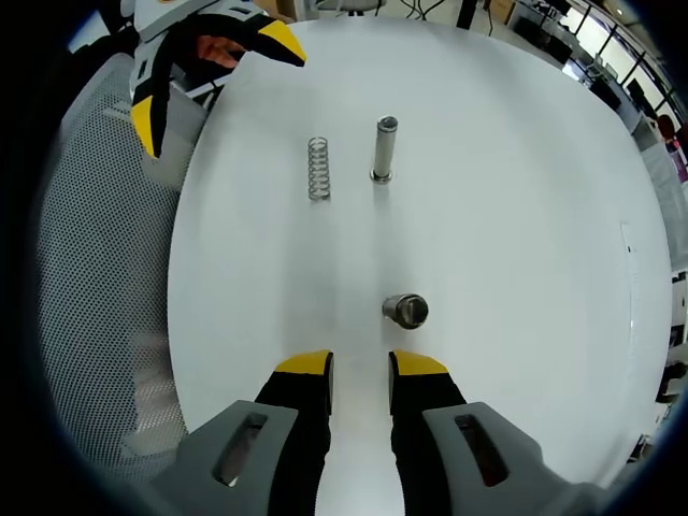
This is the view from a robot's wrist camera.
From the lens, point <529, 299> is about 14cm away.
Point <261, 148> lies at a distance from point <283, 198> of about 6cm.
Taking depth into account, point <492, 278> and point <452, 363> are 7cm apart.
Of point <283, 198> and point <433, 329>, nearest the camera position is point <433, 329>.
